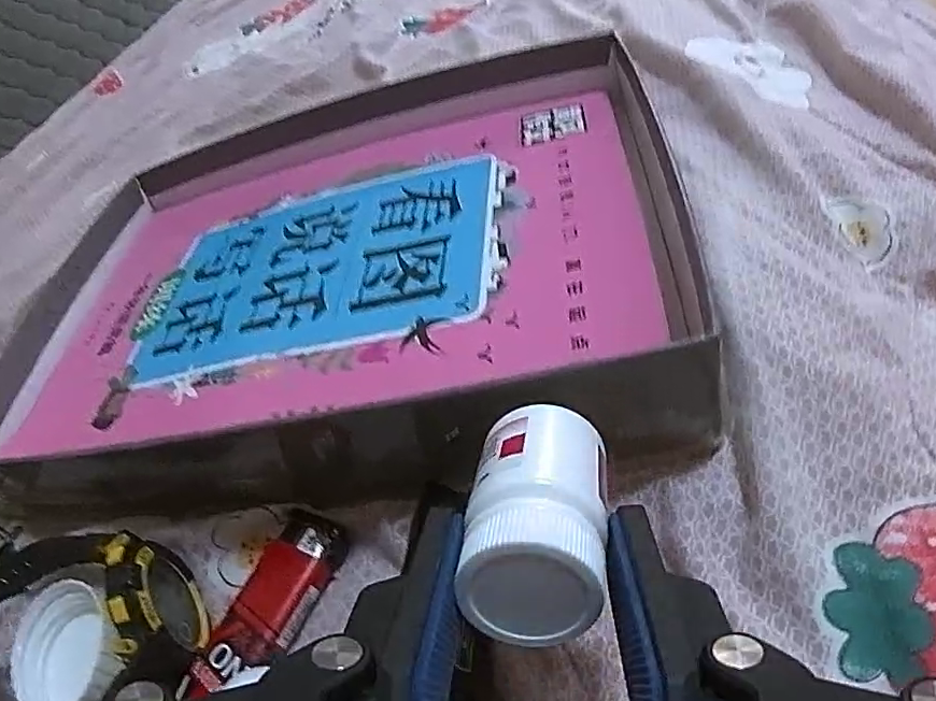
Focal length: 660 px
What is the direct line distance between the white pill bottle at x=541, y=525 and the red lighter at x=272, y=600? ~107 mm
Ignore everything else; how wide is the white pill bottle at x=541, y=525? ~24 mm
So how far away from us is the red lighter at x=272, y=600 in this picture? ~165 mm
